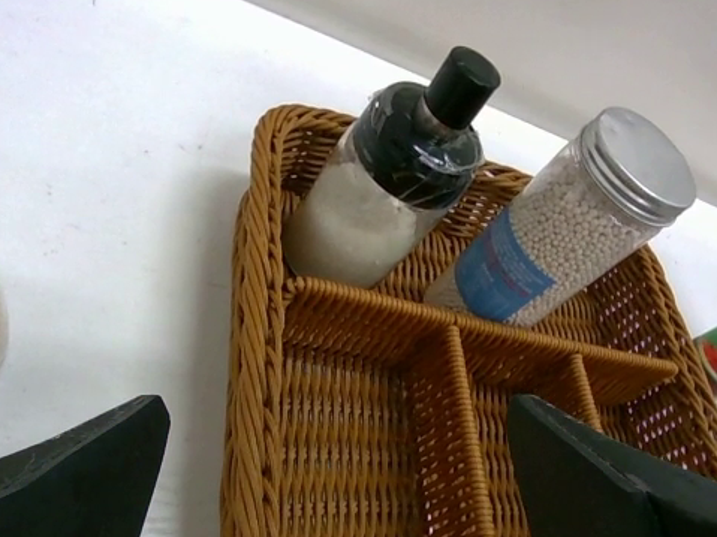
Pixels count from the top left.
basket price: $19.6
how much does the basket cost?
$19.6
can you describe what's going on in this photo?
a brown woven basket with dividers sits on a white surface, with a black-topped bottle and a jar of small pale beads in its back section. the front compartments that can be seen look empty. two dark gripper fingers poke in from the bottom of the view.
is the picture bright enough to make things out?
yes, it's brightly lit and the main objects are easy to make out, though it's a little soft.
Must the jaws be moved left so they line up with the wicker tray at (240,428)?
yes
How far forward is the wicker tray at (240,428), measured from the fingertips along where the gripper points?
about 0.03 m
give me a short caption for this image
a gripper's view of a divided wicker basket holding two containers.
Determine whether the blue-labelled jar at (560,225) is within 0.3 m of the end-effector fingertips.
yes
